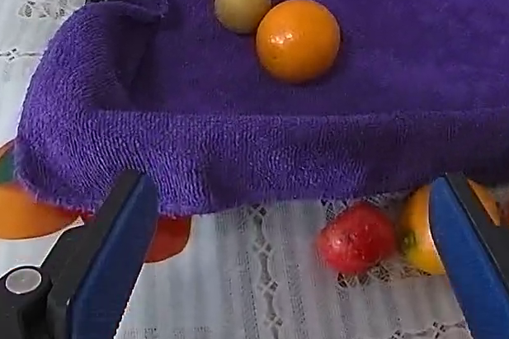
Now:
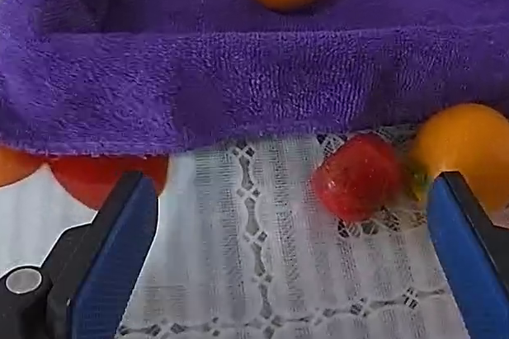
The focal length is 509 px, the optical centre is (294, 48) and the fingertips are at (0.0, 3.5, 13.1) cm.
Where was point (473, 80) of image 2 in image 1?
[461, 157]
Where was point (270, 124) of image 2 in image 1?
[284, 191]
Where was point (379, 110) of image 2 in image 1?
[377, 181]
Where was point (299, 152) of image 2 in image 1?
[305, 212]
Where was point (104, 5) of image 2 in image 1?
[131, 73]
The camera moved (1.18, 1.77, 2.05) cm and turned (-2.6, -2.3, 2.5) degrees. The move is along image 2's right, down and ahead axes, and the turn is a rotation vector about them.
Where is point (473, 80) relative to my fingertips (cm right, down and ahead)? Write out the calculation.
In image 1: (461, 157)
Lens distortion: too large to triangulate
Depth ≈ 14.7 cm
Right of the camera ≈ 5.4 cm
Down from the camera ≈ 1.0 cm
From the fingertips = (right, down, depth) − fingertips = (5.4, 1.0, 14.7) − (0.0, 3.5, 13.1) = (5.4, -2.5, 1.6) cm
Would the fingertips close on that exact spot? no
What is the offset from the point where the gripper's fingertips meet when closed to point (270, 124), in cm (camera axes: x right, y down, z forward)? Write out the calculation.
In image 1: (284, 191)
Lens distortion: too large to triangulate
Depth ≈ 14.1 cm
Right of the camera = (x − centre x) × depth ÷ focal length = (270 − 294) × 14.1 ÷ 509 = -0.7 cm
Down from the camera = (y − centre y) × depth ÷ focal length = (124 − 48) × 14.1 ÷ 509 = 2.1 cm
From the fingertips = (right, down, depth) − fingertips = (-0.7, 2.1, 14.1) − (0.0, 3.5, 13.1) = (-0.7, -1.4, 1.0) cm
Would the fingertips close on that exact spot? maybe
